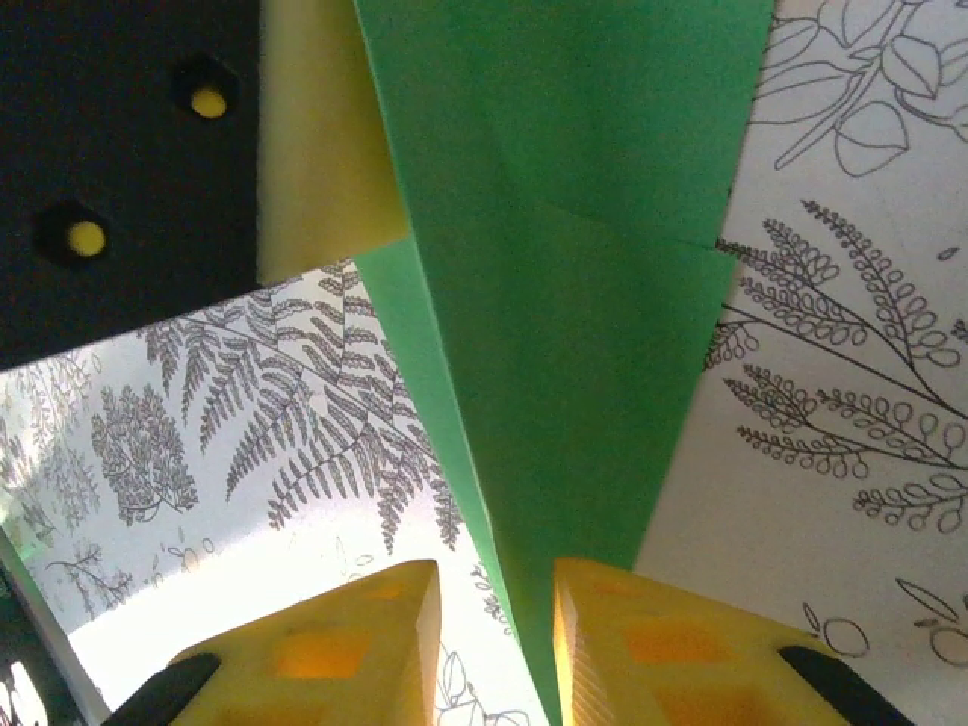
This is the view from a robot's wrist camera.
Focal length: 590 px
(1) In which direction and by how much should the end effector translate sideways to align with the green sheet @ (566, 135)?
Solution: The lateral move that lines the hand up with the green sheet @ (566, 135) is 0.012 meters to the right.
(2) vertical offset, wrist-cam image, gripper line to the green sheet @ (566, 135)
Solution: Aligning the fingers with the green sheet @ (566, 135), as seen in the wrist camera, takes a vertical move of 0.065 meters up.
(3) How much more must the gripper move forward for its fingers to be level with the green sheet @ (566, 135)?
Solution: Along the tool axis, the green sheet @ (566, 135) sits beyond the tool tip by 0.032 meters.
